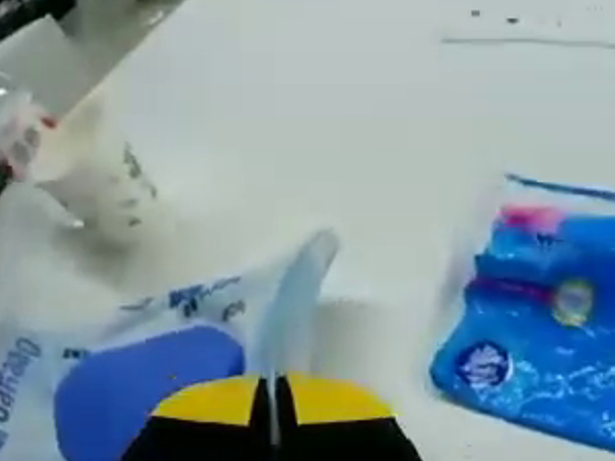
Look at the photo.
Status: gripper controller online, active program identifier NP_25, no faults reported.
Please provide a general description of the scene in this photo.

The photo shows a white surface holding a bright blue package on the right and a white and blue plastic package on the lower left. A pale, cup-like object with dark markings is at the upper left, and the yellow and black gripper is visible at the bottom. The image is rather blurry.

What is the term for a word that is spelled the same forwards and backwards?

Such a word is called a palindrome.

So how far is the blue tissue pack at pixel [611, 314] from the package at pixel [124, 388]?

My estimate is 0.198 m.

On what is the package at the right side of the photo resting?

The package at the right side is resting on the white surface.

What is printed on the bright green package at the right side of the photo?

The package at the right side is bright blue rather than green, and its printing includes a pink patch and a round emblem.

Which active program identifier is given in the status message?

The active program identifier is NP_25.

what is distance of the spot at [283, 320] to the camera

It's about 0.135 m away.

